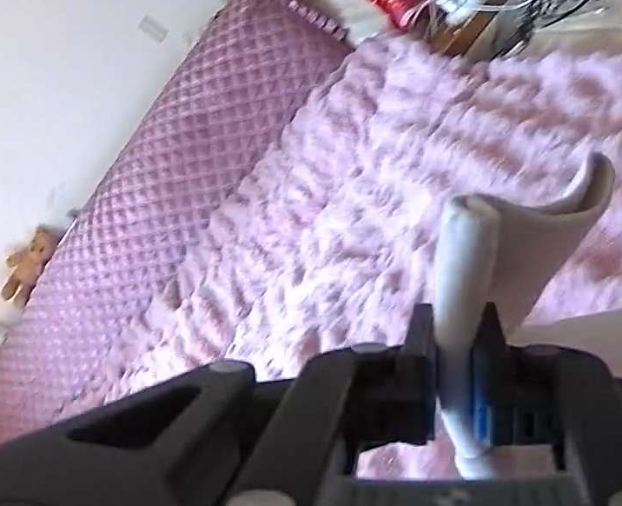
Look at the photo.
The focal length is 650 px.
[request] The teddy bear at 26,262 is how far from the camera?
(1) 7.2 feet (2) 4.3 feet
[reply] 1
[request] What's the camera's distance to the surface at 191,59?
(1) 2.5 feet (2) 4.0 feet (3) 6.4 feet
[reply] 3
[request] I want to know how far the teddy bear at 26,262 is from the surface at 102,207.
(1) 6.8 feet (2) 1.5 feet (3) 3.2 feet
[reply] 2
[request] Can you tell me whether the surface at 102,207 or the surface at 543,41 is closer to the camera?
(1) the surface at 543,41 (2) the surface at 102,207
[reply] 1
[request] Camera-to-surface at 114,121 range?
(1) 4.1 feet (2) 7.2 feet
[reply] 2
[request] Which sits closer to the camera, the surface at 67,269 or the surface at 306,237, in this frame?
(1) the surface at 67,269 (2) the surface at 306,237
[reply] 2
